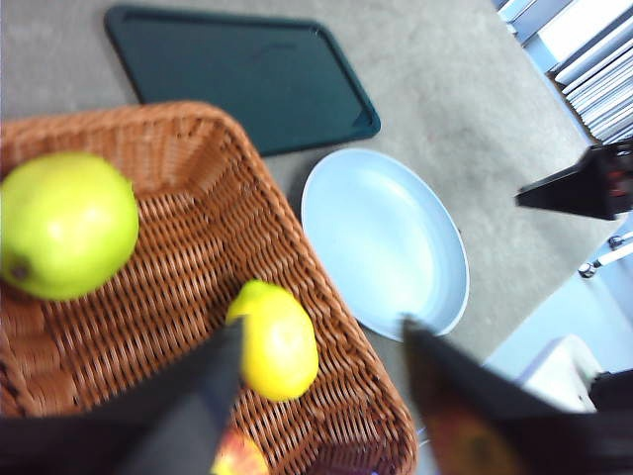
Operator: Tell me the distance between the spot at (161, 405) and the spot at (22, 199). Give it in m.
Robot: 0.190 m
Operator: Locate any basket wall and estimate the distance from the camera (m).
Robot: (199, 139), 0.337 m
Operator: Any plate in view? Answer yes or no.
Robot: yes
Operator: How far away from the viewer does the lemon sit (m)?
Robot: 0.274 m
